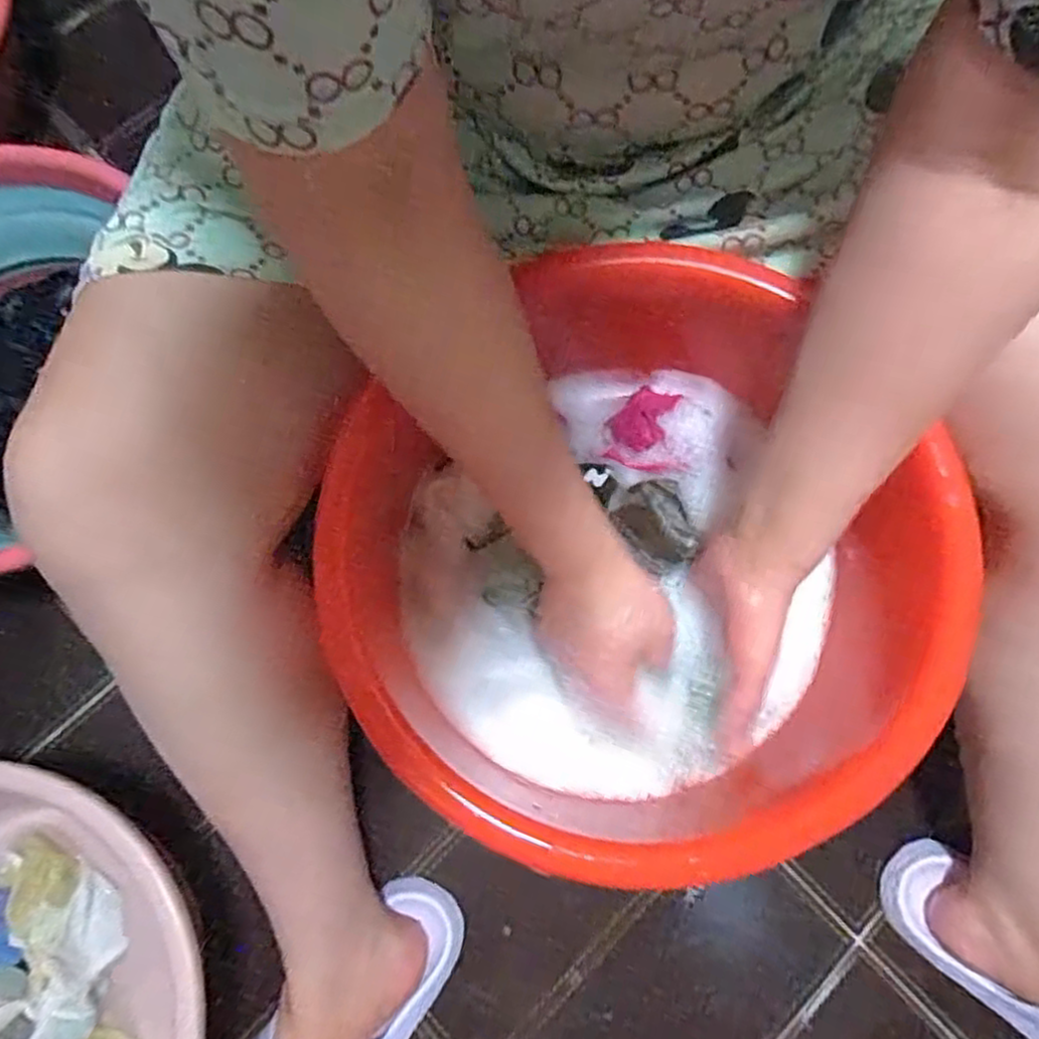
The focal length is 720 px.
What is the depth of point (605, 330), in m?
0.377
